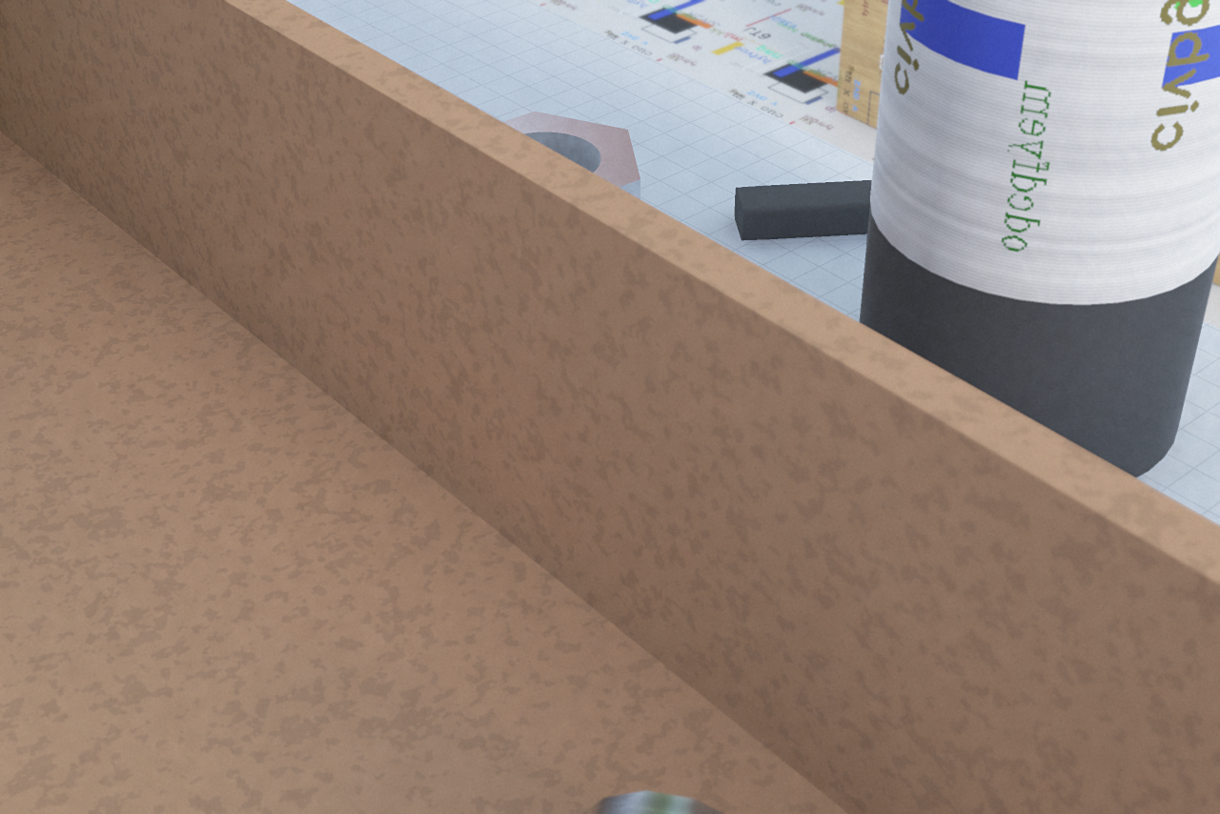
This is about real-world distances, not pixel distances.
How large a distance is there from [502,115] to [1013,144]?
7.18 inches

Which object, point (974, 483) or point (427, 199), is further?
point (427, 199)

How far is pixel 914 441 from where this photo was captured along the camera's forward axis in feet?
0.65

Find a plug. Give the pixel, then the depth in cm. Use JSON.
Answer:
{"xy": [803, 210], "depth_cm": 36.7}

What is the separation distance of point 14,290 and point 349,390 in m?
0.09

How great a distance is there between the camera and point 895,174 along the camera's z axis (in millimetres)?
286

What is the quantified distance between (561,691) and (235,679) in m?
0.05

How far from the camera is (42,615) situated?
10.78 inches

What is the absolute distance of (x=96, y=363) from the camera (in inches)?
13.01

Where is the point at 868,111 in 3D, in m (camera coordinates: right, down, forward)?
(0.302, -0.345, 2.014)

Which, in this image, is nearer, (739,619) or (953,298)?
(739,619)

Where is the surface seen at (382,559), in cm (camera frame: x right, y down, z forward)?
(-3.7, 2.5, 28.4)

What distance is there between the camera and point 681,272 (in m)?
0.22

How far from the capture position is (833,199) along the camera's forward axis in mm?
369

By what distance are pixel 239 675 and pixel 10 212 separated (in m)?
0.16

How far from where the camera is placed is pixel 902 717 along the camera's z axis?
221mm

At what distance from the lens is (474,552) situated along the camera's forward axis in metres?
0.28

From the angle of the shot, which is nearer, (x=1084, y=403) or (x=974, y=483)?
(x=974, y=483)
